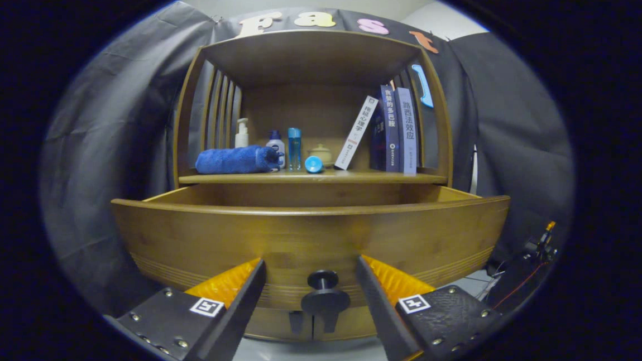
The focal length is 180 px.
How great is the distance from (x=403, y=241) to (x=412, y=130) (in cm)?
35.6

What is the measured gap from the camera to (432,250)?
15.7cm

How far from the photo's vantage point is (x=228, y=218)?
13.9 centimetres

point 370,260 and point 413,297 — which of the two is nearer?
point 413,297

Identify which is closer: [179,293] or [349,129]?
[179,293]

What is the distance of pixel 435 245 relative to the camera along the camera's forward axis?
156 millimetres

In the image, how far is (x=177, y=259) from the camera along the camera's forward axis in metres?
0.14

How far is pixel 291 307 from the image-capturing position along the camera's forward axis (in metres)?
0.15

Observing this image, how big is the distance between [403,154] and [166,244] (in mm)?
487

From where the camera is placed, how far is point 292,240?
144 mm

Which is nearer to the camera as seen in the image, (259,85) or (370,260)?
(370,260)

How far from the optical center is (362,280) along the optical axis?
0.12m

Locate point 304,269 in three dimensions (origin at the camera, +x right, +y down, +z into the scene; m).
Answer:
(-0.014, 0.092, 0.147)

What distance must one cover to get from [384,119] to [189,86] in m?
0.47

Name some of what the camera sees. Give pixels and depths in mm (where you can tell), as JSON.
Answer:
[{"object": "countertop", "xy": [374, 177], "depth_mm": 301}, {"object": "rolled towel", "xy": [235, 159], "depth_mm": 337}, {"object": "small pot", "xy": [320, 153]}, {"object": "knob", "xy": [324, 282]}, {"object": "drawer", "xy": [307, 237], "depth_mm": 145}]

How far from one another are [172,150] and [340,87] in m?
0.75

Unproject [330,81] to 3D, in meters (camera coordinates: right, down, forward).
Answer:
(0.039, -0.418, 0.577)

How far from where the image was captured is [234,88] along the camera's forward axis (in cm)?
48.8
